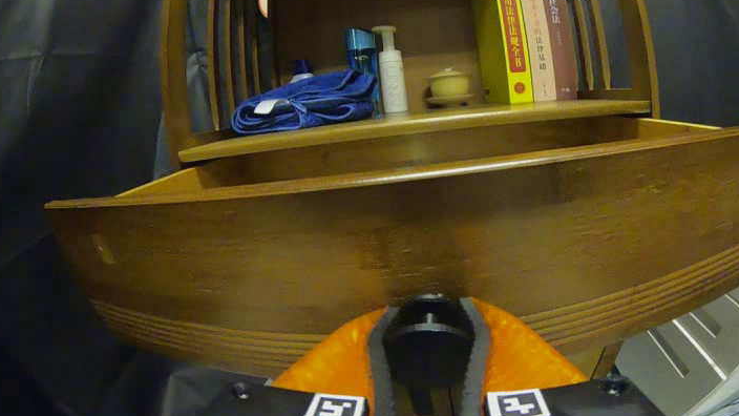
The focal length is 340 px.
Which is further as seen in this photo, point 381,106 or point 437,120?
point 381,106

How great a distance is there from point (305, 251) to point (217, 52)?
44.1 centimetres

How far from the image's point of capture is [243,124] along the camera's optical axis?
1.499ft

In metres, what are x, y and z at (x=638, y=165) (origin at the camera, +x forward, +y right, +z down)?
(0.126, 0.127, -0.019)

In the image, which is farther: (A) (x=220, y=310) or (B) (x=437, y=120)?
(B) (x=437, y=120)

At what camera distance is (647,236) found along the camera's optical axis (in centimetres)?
13.6

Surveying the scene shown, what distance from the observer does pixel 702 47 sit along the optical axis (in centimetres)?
68.5

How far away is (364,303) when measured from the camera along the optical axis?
0.530 ft

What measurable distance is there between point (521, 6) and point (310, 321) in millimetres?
554

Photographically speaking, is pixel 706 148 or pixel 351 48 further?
pixel 351 48

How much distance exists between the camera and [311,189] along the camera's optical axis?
148 mm

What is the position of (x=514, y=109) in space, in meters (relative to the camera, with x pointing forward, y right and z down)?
(0.306, 0.143, -0.111)

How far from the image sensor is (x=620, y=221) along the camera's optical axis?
135 mm

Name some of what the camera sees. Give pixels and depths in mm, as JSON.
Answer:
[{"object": "countertop", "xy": [422, 123], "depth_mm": 312}, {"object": "drawer", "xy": [422, 236], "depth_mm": 148}]

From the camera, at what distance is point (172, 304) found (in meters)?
0.184

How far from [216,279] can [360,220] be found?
0.093 meters

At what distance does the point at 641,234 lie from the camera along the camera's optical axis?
5.37 inches

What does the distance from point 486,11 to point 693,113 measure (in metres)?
1.040
